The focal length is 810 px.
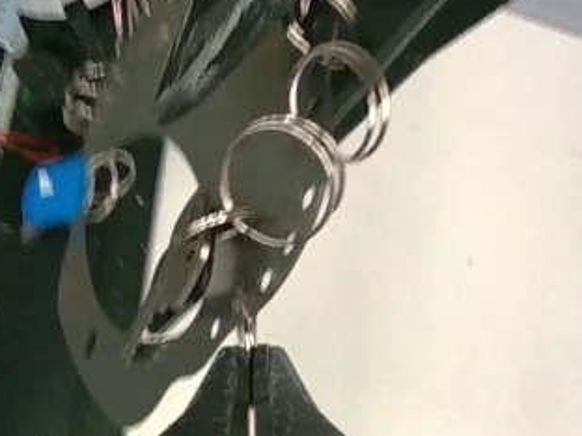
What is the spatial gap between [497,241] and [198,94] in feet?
1.958

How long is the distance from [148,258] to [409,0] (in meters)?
0.446

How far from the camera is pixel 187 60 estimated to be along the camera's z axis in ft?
0.511

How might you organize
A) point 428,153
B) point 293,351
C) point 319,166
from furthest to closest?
point 428,153 > point 293,351 > point 319,166

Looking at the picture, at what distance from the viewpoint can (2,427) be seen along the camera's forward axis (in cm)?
49.7

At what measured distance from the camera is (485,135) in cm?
76.1

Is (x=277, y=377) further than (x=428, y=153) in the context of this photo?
No

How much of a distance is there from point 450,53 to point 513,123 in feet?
0.299

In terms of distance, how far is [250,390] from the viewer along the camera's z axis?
0.385 feet

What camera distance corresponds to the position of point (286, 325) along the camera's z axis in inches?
23.71

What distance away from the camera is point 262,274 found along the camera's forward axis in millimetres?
149

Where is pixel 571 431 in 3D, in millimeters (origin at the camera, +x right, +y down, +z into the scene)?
(231, 177, 664)

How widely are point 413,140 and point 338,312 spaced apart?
188 mm

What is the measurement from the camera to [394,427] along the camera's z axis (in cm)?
60.2

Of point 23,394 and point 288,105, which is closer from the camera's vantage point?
point 288,105

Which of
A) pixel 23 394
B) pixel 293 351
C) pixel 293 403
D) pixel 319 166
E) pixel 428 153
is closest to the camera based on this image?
pixel 293 403

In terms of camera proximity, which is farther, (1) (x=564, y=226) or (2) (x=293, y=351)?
(1) (x=564, y=226)

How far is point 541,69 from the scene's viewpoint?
82.8 centimetres

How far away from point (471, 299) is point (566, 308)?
99 millimetres

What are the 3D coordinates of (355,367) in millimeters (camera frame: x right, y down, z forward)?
(48, 115, 609)

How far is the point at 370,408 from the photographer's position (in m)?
0.601

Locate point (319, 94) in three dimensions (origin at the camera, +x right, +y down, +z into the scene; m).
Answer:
(0.006, -0.024, 0.161)

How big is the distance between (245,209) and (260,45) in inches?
1.38
